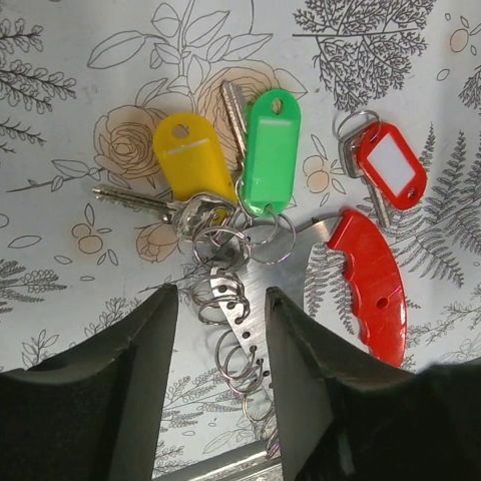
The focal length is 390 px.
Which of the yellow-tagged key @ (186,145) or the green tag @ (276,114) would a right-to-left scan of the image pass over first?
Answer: The green tag.
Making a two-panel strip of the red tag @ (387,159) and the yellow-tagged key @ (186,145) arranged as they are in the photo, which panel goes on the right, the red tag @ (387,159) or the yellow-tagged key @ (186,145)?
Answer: The red tag.
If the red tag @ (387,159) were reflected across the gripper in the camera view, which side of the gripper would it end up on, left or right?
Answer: Left.
